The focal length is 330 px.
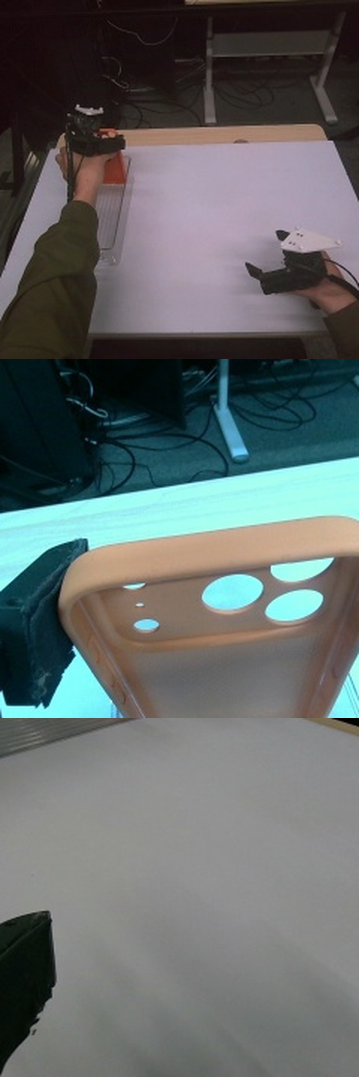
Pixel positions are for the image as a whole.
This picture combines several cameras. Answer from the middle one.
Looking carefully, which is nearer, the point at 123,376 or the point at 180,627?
the point at 180,627

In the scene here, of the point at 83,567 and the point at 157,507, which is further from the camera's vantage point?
the point at 157,507

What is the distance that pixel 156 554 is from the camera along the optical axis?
0.07 m

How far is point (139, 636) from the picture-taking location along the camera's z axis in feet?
0.29

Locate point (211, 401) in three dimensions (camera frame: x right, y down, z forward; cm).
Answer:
(16.2, -68.8, 162.4)

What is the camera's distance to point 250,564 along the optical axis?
6.5cm

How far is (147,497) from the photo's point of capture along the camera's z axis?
1.130ft

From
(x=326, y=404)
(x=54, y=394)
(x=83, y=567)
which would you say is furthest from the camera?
(x=326, y=404)

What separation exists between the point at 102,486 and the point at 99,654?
131.3cm

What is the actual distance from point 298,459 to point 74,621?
4.576ft

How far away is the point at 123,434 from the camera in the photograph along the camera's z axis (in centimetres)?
152.6

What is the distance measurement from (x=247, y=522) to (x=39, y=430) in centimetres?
103.2

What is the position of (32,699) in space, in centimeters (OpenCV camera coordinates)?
(-3.2, 3.5, 7.1)

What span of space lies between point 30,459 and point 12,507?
191 millimetres

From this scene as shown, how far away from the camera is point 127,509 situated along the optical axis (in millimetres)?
336

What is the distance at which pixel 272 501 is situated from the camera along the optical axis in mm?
325

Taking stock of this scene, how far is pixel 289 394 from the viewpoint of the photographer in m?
1.60
